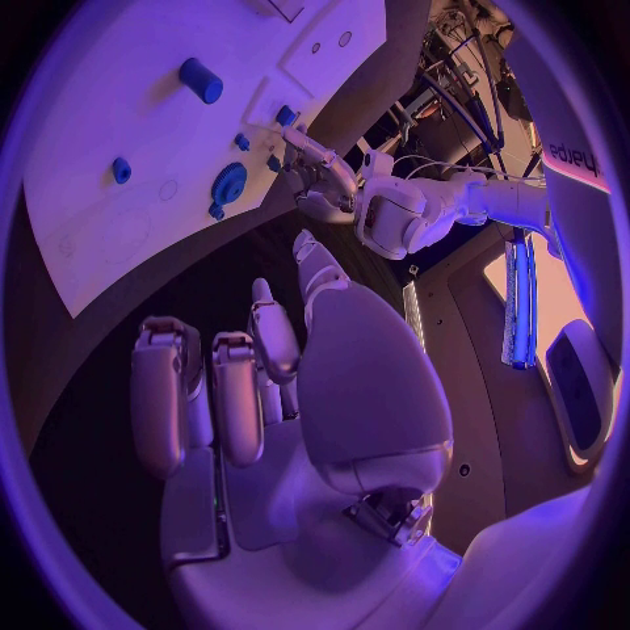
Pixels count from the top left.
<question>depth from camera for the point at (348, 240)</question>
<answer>Depth: 1.81 m.</answer>
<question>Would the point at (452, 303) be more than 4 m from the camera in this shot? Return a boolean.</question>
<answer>False</answer>
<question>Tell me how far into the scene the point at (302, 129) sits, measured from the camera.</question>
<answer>It's about 0.22 m away.</answer>
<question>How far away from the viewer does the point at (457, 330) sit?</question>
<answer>Approximately 1.60 m.</answer>
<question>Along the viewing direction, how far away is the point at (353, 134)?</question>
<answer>Depth: 0.47 m.</answer>
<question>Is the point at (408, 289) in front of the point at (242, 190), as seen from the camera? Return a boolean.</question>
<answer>False</answer>
